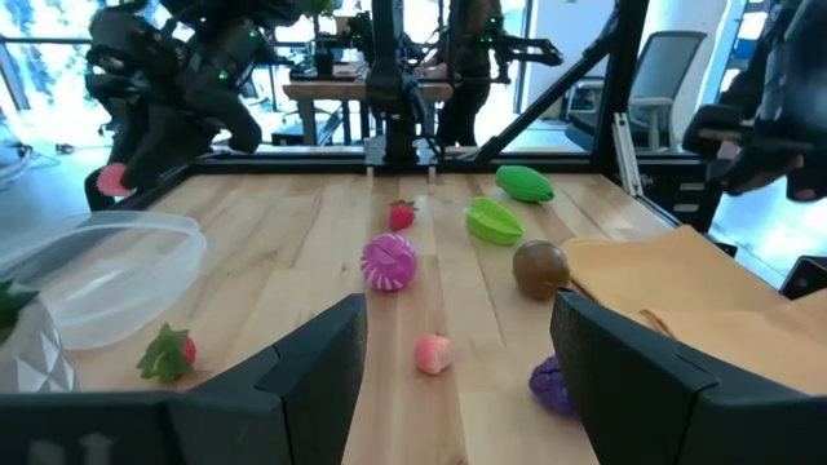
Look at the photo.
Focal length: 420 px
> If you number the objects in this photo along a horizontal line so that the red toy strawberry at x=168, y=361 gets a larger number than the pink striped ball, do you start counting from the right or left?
right
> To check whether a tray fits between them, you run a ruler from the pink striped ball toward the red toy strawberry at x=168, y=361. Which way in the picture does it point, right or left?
left
